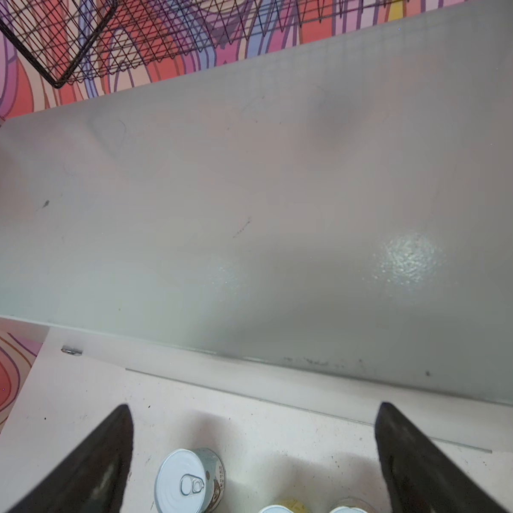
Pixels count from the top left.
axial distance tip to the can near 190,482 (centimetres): 14
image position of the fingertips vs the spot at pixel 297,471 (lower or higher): higher
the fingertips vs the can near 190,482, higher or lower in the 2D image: higher
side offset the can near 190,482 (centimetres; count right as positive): -7
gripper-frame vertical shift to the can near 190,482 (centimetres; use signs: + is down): +31
